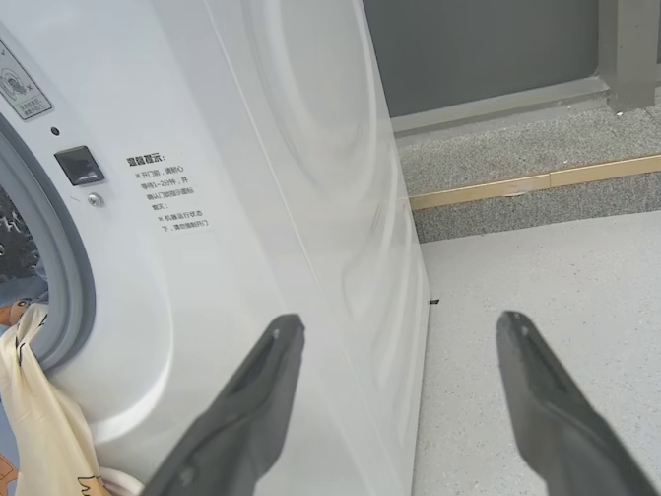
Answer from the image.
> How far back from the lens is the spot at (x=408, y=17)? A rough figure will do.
Maybe 108 cm.
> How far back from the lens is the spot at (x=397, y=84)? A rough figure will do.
Maybe 116 cm.
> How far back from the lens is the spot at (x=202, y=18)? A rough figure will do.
Maybe 27 cm.
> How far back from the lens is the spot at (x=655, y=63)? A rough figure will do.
Maybe 93 cm.
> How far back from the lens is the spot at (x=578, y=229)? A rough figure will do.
Maybe 90 cm.
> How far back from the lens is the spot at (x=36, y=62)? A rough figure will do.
Maybe 26 cm.
